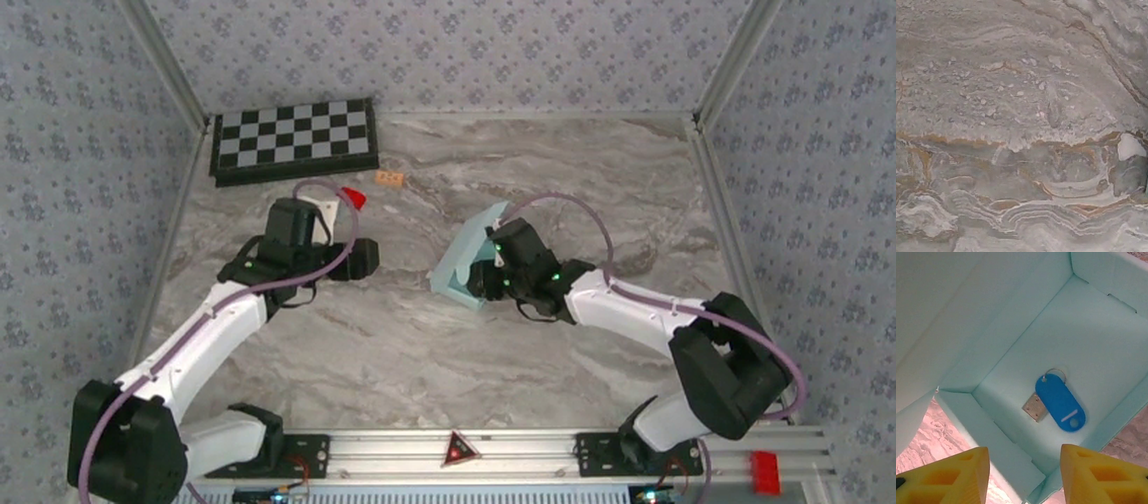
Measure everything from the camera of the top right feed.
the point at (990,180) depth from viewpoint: 23.4 centimetres
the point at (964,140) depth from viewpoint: 23.4 centimetres
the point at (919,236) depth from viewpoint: 21.6 centimetres
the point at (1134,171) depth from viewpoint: 26.5 centimetres
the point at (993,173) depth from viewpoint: 23.5 centimetres
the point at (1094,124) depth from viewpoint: 26.3 centimetres
